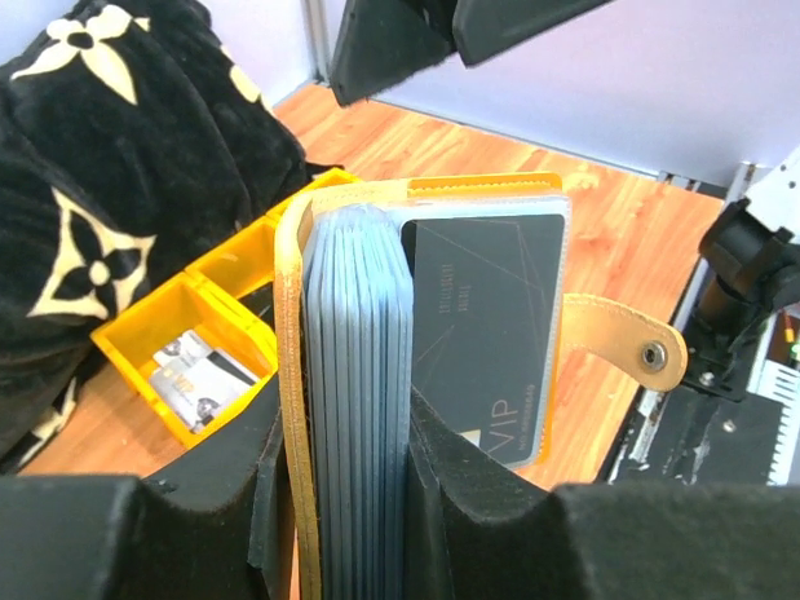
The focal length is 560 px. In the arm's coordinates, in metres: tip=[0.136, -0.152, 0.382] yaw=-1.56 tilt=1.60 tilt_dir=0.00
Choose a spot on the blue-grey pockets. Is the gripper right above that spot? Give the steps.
Blue-grey pockets: at (356, 325)
Spot straight below the gripper: (352, 385)
Offset right in the picture ≈ 0.008 m
Offset up in the picture ≈ -0.028 m, after correcting for the viewing angle (in raw pixels, the point is above the landing spot)
Picture right, in the arm's axes = (cos(yaw), sin(yaw)) = (cos(-1.56), sin(-1.56)) = (0.011, -1.000)
Picture up, in the arm's axes = (-sin(yaw), cos(yaw)) = (1.000, 0.011)
Move = offset right × picture right + offset up × picture up = 0.008 × (0.011, -1.000) + (-0.028) × (1.000, 0.011) = (-0.028, -0.008) m
New position = tip + move = (0.136, -0.152) + (-0.028, -0.008) = (0.108, -0.160) m
Distance to move = √((-0.028)² + (-0.008)²) = 0.029 m
Lined up (within 0.02 m)? 0.029 ≥ 0.02, so no
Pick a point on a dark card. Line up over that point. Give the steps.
Dark card: at (482, 312)
Spot straight below the gripper: (352, 385)
Offset right in the picture ≈ 0.036 m
Offset up in the picture ≈ 0.022 m
Picture right, in the arm's axes = (cos(yaw), sin(yaw)) = (cos(-1.56), sin(-1.56)) = (0.011, -1.000)
Picture up, in the arm's axes = (-sin(yaw), cos(yaw)) = (1.000, 0.011)
Move = offset right × picture right + offset up × picture up = 0.036 × (0.011, -1.000) + 0.022 × (1.000, 0.011) = (0.022, -0.036) m
New position = tip + move = (0.136, -0.152) + (0.022, -0.036) = (0.158, -0.188) m
Distance to move = √(0.022² + (-0.036)²) = 0.042 m
Lined up already (within 0.02 m)? 0.042 ≥ 0.02, so no
